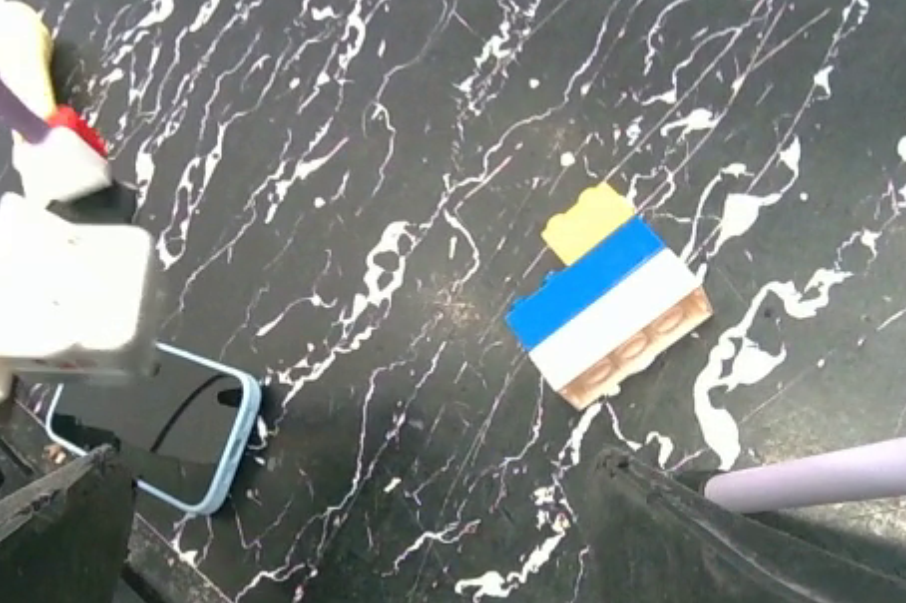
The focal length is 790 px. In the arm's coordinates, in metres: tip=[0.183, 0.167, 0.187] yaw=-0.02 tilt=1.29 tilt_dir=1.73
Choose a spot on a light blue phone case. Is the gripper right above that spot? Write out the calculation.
Light blue phone case: at (246, 416)
Where the gripper would land: (610, 561)
Error right in the picture ~ -0.172 m
Error up in the picture ~ 0.082 m
Picture right, in the arm's axes = (cos(yaw), sin(yaw)) = (cos(-0.02), sin(-0.02)) = (1.000, -0.020)
Picture up, in the arm's axes = (-sin(yaw), cos(yaw)) = (0.020, 1.000)
Move = error right * picture right + error up * picture up = -0.172 * (1.000, -0.020) + 0.082 * (0.020, 1.000) = (-0.170, 0.085) m
Target = tip + move = (0.183, 0.167) + (-0.170, 0.085) = (0.013, 0.252) m
Distance to move = sqrt((-0.170)**2 + 0.085**2) = 0.190 m
Lined up (within 0.02 m)? 0.190 >= 0.02, so no
